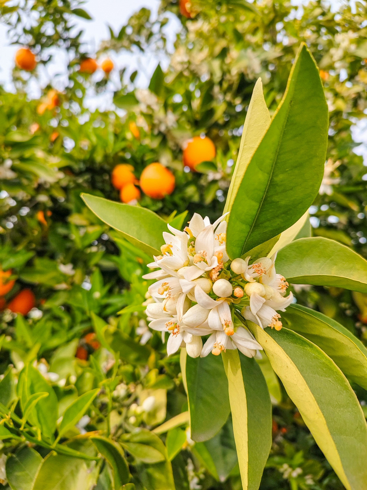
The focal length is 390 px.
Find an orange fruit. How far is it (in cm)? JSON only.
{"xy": [198, 151], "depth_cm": 76.5}
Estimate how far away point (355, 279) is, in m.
0.330
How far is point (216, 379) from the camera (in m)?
0.438
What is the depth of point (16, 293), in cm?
85.7
